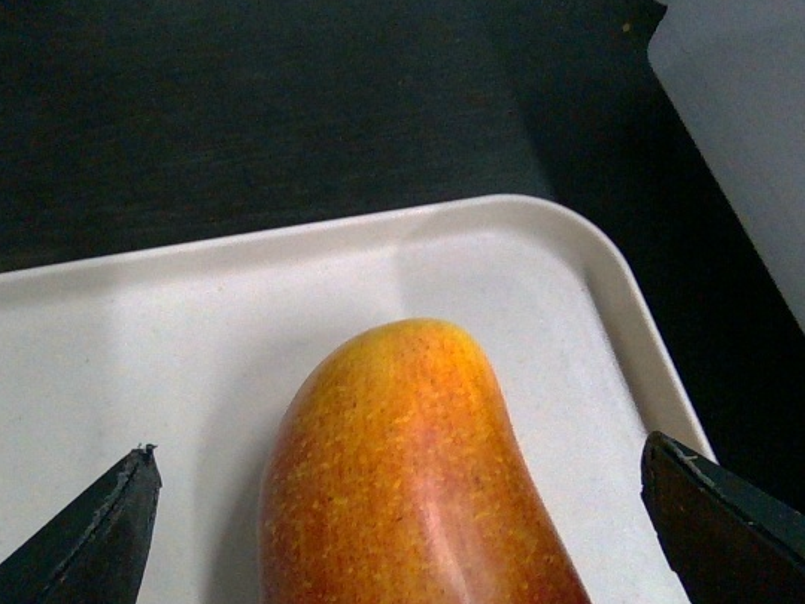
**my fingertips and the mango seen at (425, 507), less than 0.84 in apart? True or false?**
True

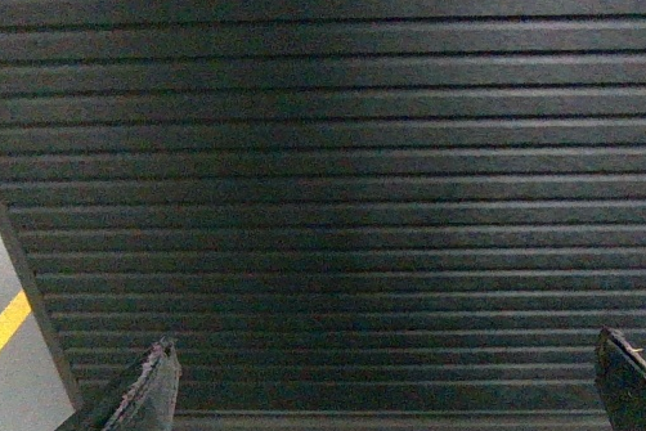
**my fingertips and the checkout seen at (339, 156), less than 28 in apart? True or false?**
True

